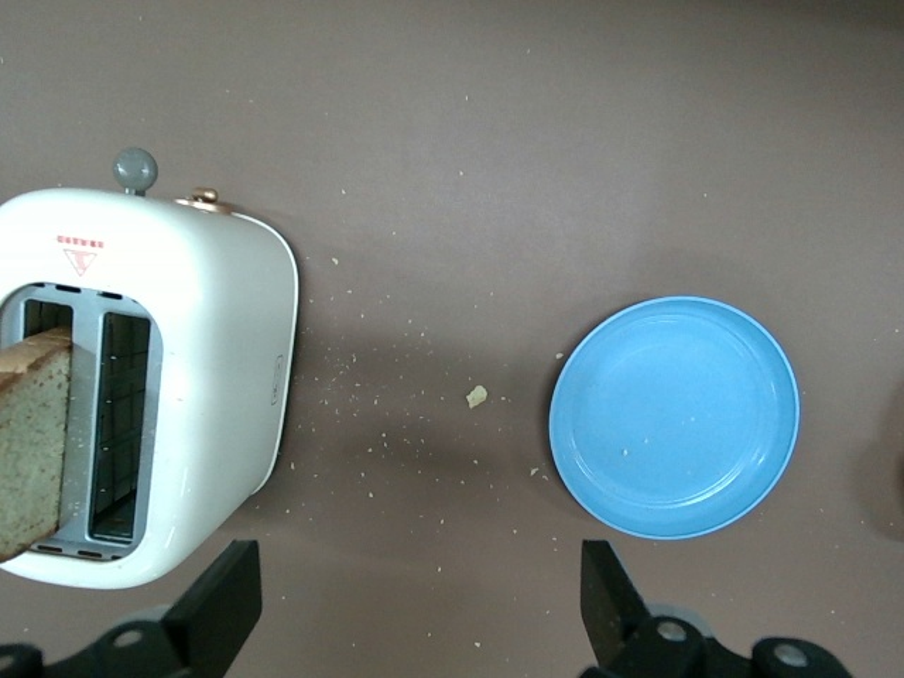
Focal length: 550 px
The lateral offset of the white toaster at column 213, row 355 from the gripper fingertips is 12.2 cm left.
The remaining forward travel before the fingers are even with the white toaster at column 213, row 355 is 13.7 cm.
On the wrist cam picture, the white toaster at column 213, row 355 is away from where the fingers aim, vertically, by 4.5 cm up.
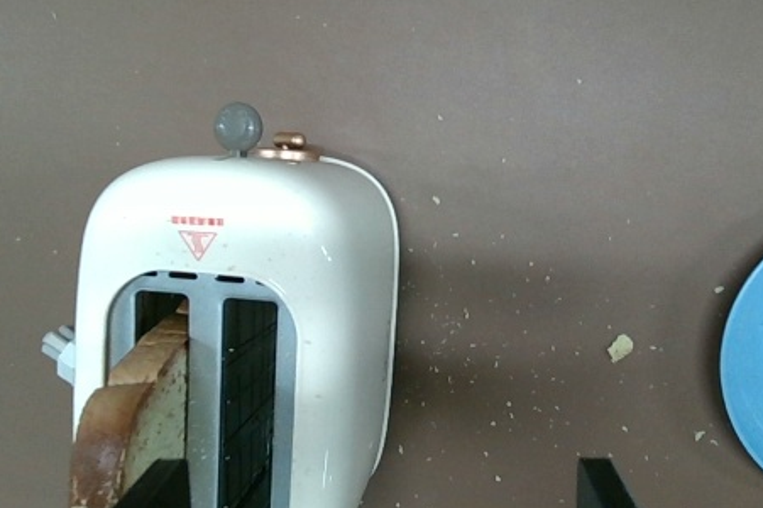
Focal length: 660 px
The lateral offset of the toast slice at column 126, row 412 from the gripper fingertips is 10.5 cm left.
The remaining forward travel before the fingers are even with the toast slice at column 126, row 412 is 8.3 cm.
